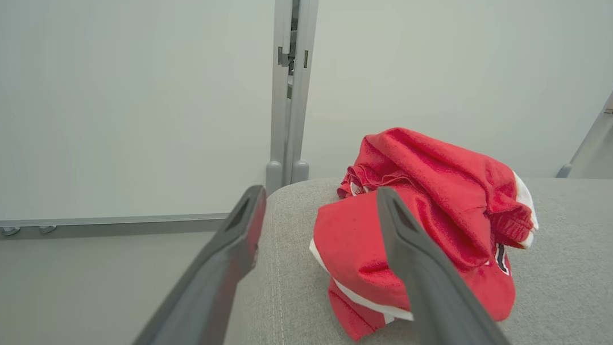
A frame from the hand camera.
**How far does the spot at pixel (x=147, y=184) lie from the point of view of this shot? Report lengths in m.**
Approximately 0.667 m.

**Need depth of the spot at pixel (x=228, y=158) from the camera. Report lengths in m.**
Estimated at 0.674 m.

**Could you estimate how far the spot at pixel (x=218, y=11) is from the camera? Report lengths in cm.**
The camera is 51.7 cm from the spot at pixel (x=218, y=11).

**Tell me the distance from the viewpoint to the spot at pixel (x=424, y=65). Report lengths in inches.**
25.4 in from the camera.

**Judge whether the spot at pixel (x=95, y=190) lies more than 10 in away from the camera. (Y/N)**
Y

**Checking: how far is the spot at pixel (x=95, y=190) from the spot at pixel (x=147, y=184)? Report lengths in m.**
It comes to 0.117 m.

